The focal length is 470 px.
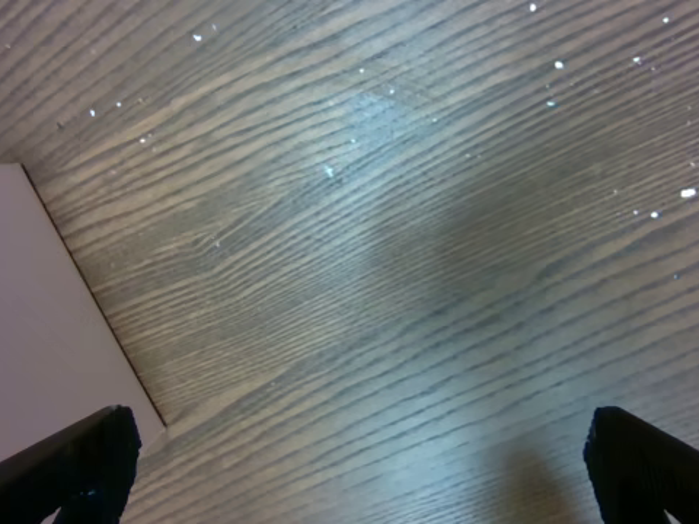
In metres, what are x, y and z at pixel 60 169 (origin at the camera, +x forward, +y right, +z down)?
(0.279, -0.170, -0.055)

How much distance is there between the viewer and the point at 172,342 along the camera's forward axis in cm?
29.2

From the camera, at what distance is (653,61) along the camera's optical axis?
0.217m

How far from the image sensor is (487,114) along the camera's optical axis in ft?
0.767

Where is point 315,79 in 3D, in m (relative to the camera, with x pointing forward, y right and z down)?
(0.244, -0.018, -0.095)

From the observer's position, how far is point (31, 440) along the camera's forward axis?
22.1 cm

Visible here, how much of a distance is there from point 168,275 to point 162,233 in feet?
0.084

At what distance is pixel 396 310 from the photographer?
10.38 inches

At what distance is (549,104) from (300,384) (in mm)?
205

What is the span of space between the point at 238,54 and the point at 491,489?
0.284 m

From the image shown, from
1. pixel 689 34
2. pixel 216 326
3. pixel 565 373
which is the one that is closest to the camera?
pixel 689 34

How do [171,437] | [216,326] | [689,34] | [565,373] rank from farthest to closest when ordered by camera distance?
[171,437] → [216,326] → [565,373] → [689,34]

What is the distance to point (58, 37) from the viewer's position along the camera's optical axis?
0.857 ft

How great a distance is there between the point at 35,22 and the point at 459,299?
280 millimetres

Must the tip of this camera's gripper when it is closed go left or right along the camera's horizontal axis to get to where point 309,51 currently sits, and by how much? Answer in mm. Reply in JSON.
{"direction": "left", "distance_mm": 21}

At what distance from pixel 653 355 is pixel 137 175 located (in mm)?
300

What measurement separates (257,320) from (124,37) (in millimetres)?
172

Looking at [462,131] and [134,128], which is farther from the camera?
[134,128]

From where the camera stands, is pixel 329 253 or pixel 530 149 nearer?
pixel 530 149

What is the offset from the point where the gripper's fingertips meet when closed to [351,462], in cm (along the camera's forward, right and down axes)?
(19.4, 0.0, 8.8)

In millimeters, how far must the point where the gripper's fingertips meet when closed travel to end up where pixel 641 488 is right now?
51

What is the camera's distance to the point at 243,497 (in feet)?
1.012

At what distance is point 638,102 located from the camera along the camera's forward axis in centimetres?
22.2

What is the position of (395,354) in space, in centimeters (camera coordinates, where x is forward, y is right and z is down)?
(26.9, 2.6, 5.3)

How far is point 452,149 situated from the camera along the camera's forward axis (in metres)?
0.240

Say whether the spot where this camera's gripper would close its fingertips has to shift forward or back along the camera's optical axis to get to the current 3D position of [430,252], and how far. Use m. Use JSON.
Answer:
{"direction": "forward", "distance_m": 0.159}

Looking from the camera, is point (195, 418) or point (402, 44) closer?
point (402, 44)
